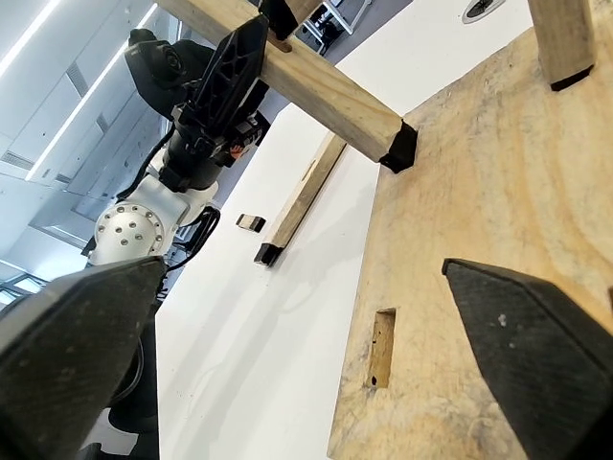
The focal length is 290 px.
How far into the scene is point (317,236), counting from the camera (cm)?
About 29.9 cm.
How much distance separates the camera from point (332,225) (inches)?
Its depth is about 11.2 in.
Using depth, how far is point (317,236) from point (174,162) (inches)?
They're about 5.9 in apart.
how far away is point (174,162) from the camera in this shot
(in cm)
It's 25.9 cm away.
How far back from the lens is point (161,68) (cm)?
Its depth is about 22.0 cm.
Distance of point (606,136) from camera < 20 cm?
yes
